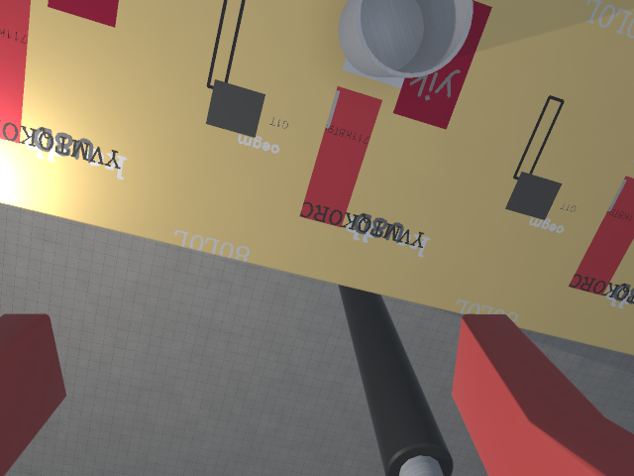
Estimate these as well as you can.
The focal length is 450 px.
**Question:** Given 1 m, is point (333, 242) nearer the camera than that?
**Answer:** Yes

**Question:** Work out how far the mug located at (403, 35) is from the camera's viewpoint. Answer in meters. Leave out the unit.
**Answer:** 0.418

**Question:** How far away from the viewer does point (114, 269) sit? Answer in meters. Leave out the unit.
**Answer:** 1.187

